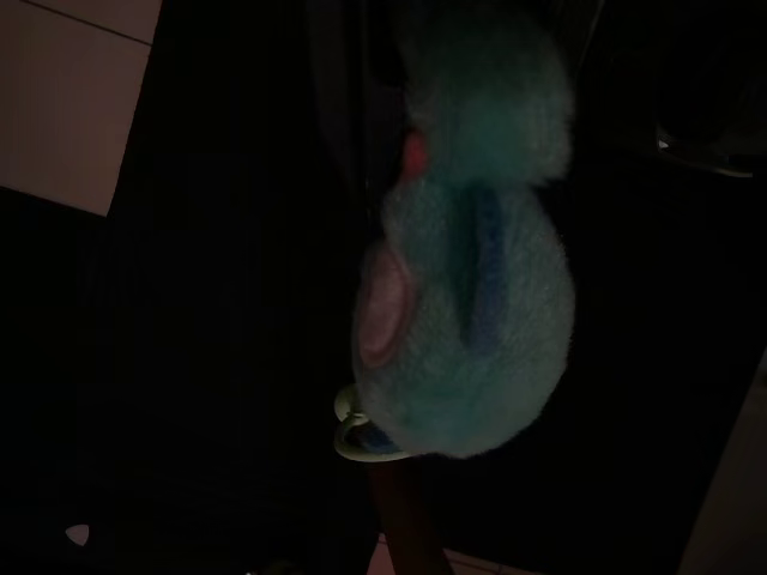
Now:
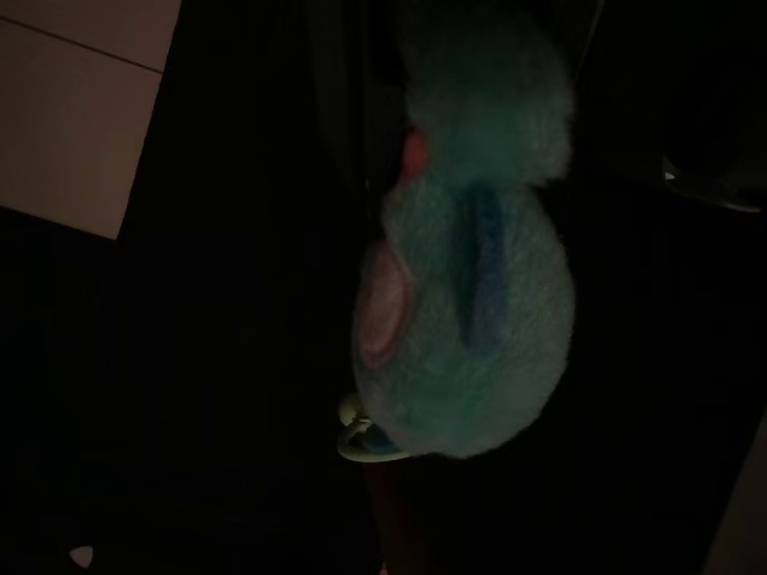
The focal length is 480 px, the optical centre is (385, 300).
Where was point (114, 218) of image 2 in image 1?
[104, 196]
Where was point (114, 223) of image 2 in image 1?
[104, 200]
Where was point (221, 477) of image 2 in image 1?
[216, 457]
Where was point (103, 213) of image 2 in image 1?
[93, 191]
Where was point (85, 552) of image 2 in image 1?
[81, 530]
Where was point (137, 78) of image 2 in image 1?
[125, 51]
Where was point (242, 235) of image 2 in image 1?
[235, 212]
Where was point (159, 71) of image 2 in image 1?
[148, 43]
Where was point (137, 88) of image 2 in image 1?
[125, 61]
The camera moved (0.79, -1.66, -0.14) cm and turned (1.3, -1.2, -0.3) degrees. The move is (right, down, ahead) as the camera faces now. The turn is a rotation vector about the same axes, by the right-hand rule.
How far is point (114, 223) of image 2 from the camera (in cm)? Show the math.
In image 1: (104, 200)
Lens distortion: small
With the camera's turn undone = (104, 200) rotated by (-1.3, 1.2, 0.3) degrees = (119, 211)
Shift in y = 211 - 223 = -12 px
Pixels from centre = 211 - 300 = -89 px
Depth = (focal length · move down - pixels from centre · move ahead) / shift = (480 · (-1.66) - (-89) · (-0.14)) / (-12) = (-796.8 - 12.46) / (-12) = -809.26 / (-12) = 67.4 cm
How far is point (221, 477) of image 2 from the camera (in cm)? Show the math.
In image 1: (216, 457)
Lens distortion: small
With the camera's turn undone = (216, 457) rotated by (-1.3, 1.2, 0.3) degrees = (225, 467)
Shift in y = 467 - 477 = -10 px
Pixels from centre = 467 - 300 = 167 px
Depth = (focal length · move down - pixels from centre · move ahead) / shift = (480 · (-1.66) - 167 · (-0.14)) / (-10) = (-796.8 - (-23.38)) / (-10) = -773.42 / (-10) = 77.3 cm
